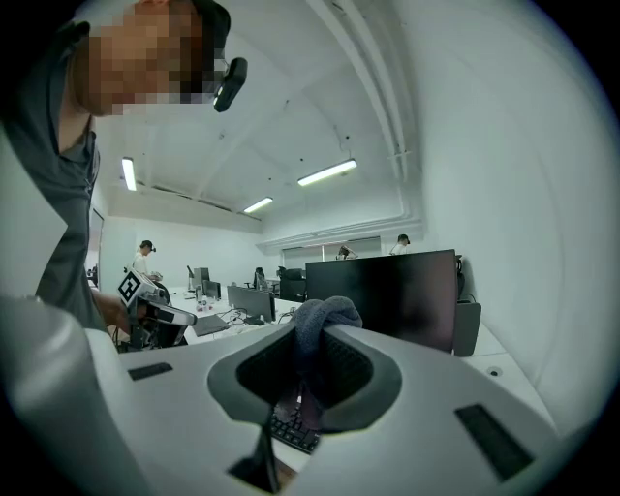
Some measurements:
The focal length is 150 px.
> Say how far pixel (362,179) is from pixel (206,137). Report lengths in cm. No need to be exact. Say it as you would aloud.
three hundred thirty-two centimetres
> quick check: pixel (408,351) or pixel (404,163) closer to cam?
pixel (408,351)
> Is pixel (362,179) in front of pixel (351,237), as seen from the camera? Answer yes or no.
yes
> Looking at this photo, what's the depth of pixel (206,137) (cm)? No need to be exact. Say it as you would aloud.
one hundred eighty-four centimetres
